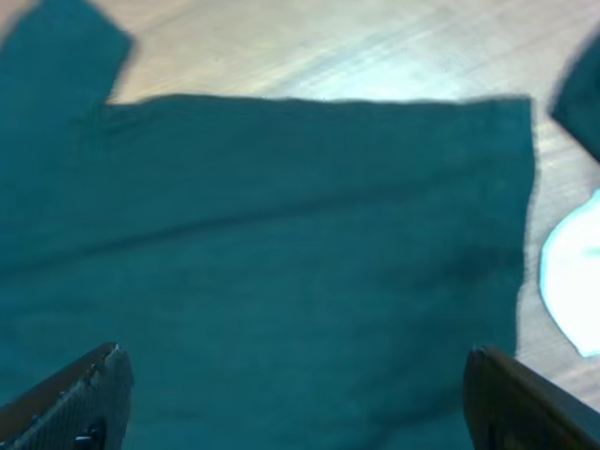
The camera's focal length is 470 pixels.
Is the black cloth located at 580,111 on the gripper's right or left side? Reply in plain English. For the black cloth located at 580,111, it's right.
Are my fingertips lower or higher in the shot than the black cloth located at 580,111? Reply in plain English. In the shot, the fingertips appear lower than the black cloth located at 580,111.
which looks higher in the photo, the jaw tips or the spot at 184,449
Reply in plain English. In the photo, the jaw tips appear higher than the spot at 184,449.
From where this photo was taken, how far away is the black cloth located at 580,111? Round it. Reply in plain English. Depth: 34 centimeters.
